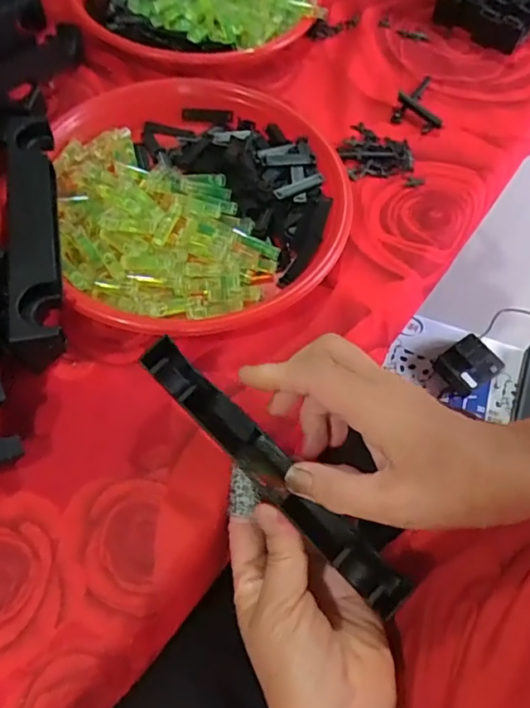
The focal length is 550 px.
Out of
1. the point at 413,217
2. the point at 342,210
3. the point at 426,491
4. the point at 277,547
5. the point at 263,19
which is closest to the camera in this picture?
the point at 426,491

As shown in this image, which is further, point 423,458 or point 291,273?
point 291,273

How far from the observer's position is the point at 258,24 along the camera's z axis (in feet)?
1.715

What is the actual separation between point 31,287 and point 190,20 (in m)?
0.322

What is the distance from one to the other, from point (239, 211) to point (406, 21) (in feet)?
1.119

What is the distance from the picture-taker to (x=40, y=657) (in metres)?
0.299

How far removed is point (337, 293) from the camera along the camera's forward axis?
0.419 metres

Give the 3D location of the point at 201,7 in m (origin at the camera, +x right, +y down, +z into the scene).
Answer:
(-0.060, -0.328, 0.521)

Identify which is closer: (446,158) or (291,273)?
(291,273)

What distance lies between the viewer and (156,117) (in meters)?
0.493

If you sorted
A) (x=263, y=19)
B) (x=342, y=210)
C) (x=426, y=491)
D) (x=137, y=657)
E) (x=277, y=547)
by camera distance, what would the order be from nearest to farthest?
(x=426, y=491)
(x=277, y=547)
(x=137, y=657)
(x=342, y=210)
(x=263, y=19)

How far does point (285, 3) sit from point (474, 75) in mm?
207

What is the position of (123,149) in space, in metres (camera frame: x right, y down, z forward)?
(-0.120, -0.173, 0.465)

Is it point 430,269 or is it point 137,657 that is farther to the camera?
point 430,269

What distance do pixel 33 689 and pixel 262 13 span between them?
56.3 cm

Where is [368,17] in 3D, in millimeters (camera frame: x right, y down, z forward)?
(110, -357, 583)

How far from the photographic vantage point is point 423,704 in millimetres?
285

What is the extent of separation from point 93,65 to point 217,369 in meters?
0.354

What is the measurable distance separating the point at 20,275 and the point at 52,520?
15.5 centimetres

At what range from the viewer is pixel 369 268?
1.431 feet

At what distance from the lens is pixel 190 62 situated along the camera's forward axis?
0.504 meters

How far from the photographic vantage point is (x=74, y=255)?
1.357 ft

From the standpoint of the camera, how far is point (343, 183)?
1.423 ft
